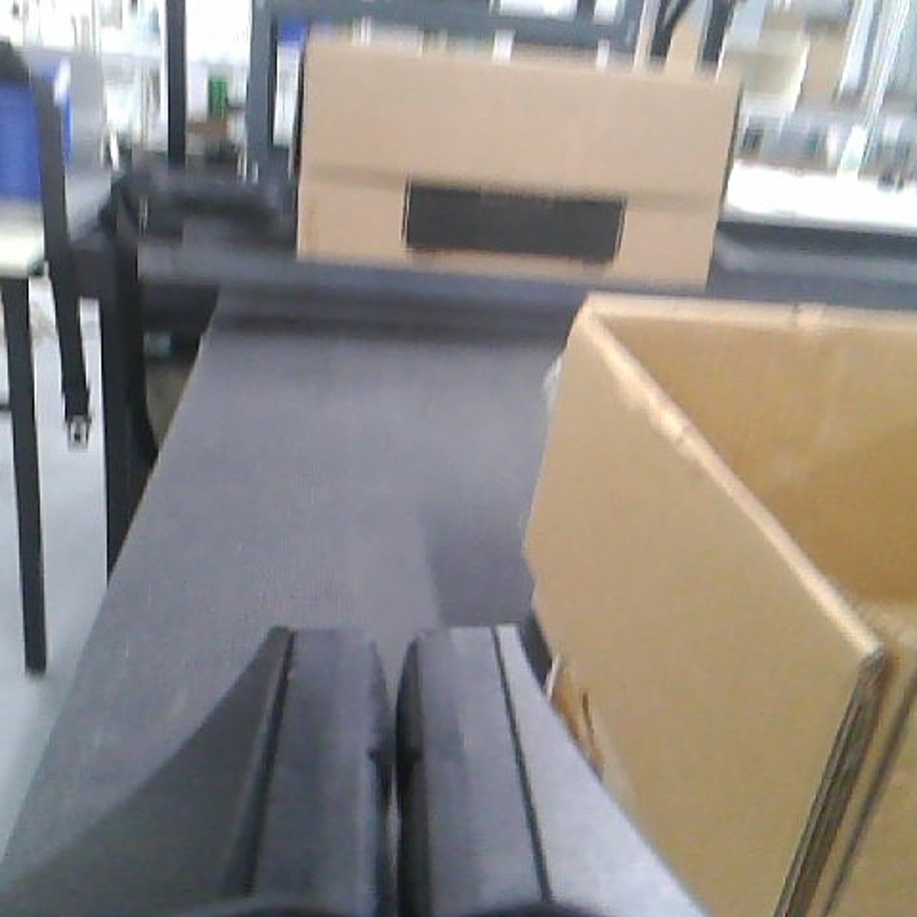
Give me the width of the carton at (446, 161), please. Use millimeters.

232 millimeters

